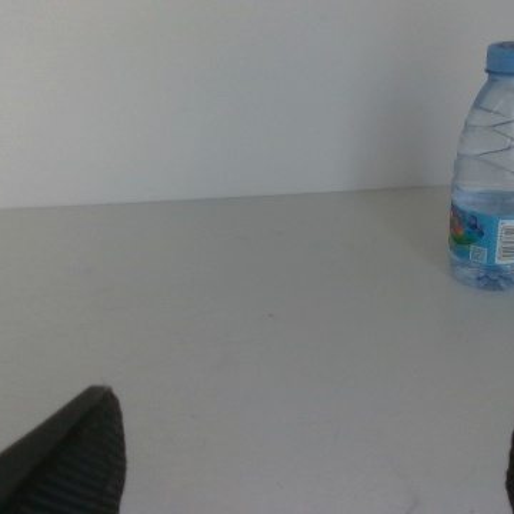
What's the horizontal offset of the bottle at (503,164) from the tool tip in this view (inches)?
5.3 in right.

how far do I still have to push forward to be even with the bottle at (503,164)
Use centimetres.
Roughly 31.5 cm.

